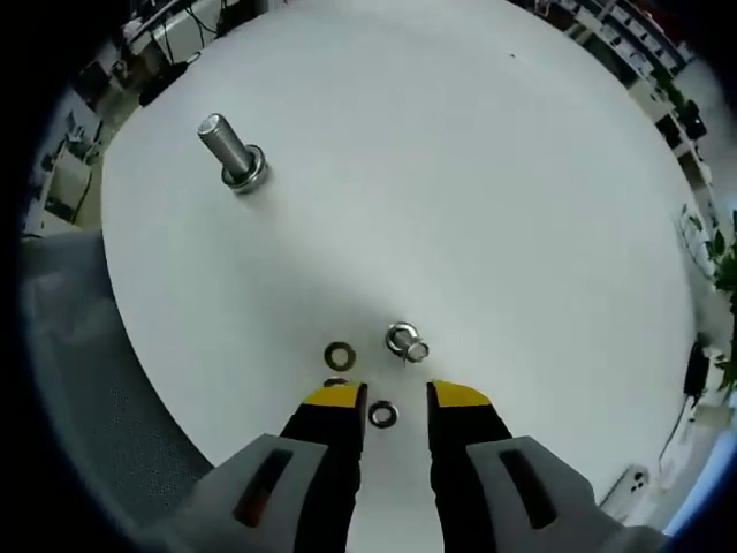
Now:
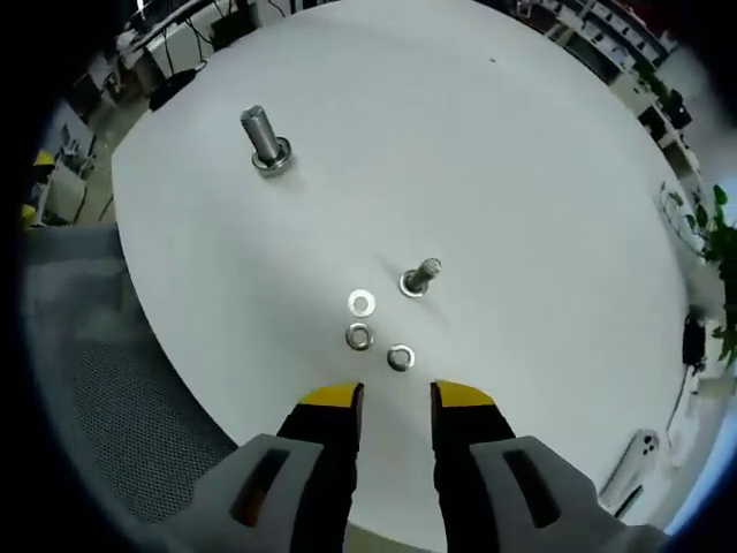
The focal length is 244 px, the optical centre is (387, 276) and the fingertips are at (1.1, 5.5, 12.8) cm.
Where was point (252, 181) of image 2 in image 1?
[224, 197]
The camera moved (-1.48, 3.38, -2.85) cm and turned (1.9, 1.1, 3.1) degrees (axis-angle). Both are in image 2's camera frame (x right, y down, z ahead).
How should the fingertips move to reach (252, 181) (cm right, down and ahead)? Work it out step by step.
Same point in image 1: (224, 197)
Lens distortion: too large to triangulate
Depth ≈ 18.6 cm
Right of the camera ≈ -12.3 cm
Down from the camera ≈ -8.6 cm
From the fingertips = (right, down, depth) − fingertips = (-12.3, -8.6, 18.6) − (1.1, 5.5, 12.8) = (-13.4, -14.1, 5.8) cm
Would the fingertips close on that exact spot? no
